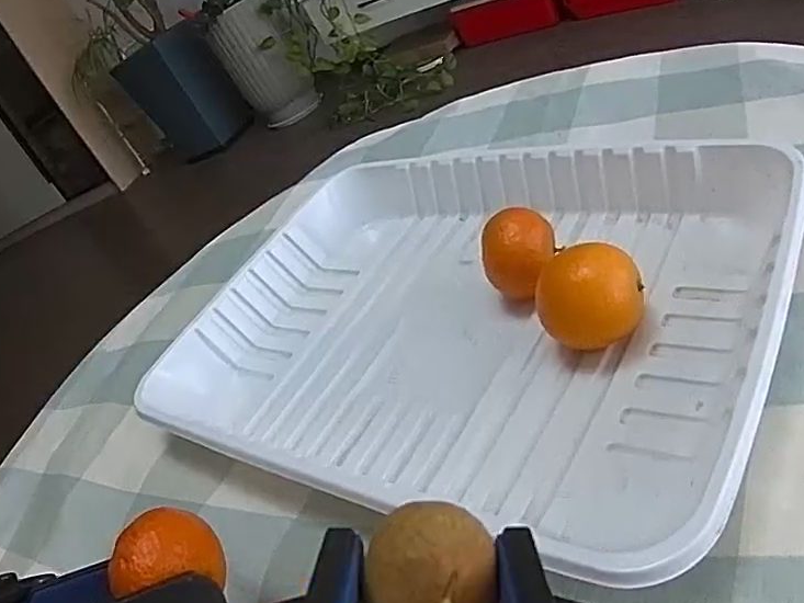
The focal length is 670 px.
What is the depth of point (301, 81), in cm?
219.6
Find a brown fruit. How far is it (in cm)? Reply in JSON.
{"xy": [431, 555], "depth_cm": 10.9}
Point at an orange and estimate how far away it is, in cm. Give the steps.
Location: (589, 287)
Edge pixels: (590, 242), (590, 349)
Apparent size = 349 - 242 = 107 px
True size ≈ 3.7 cm
Depth = focal length × true size / apparent size = 670 × 3.7 / 107 = 23.2 cm
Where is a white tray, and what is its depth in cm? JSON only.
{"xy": [358, 362], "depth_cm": 30.5}
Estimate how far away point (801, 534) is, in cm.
16.3
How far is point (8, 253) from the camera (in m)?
3.412
